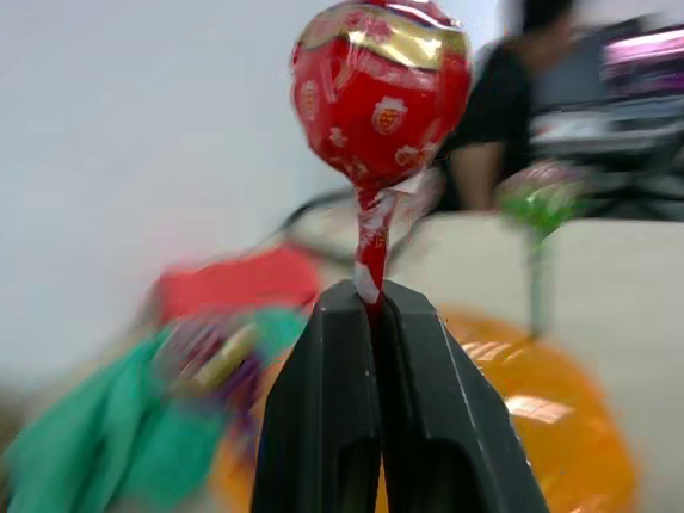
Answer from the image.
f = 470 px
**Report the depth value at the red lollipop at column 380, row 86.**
2.9 in

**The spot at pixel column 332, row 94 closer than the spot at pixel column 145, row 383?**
yes

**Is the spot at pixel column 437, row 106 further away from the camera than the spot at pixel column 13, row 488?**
no

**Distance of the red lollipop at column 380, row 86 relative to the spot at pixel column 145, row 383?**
14.8 in

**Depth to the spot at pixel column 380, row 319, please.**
3.3 in

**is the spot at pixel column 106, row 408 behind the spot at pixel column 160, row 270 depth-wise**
no

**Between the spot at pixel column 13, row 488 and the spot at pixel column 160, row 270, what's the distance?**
13.6 in

